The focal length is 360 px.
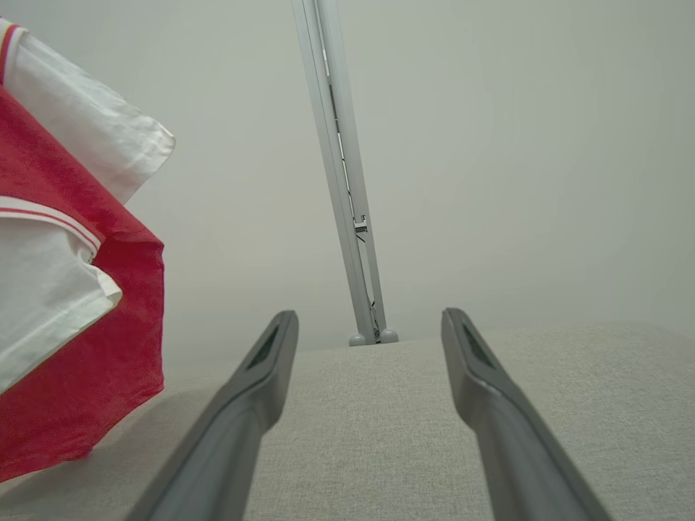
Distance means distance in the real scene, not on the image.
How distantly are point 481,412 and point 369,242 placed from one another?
66.4 cm

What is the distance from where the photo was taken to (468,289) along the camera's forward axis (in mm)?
732

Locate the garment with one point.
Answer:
(11, 217)

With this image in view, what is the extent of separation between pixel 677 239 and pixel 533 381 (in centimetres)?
55.5

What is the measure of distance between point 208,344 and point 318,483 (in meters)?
0.638

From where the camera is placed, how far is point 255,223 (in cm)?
74.1

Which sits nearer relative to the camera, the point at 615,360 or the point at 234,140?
the point at 615,360

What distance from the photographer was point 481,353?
8.6cm

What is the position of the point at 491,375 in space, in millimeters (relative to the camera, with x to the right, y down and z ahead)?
(32, 26, 77)

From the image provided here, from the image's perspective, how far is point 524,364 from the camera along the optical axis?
37.9 centimetres

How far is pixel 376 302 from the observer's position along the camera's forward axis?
2.530 feet

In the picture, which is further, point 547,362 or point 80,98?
point 547,362

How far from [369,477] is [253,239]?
22.44 inches

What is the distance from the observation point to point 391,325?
0.784m

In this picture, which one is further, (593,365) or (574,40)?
(574,40)

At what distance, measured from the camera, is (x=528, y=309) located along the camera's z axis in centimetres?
72.5

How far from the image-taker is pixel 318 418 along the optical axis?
1.135ft

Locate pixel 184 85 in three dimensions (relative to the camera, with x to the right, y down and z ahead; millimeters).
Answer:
(-296, -317, 683)
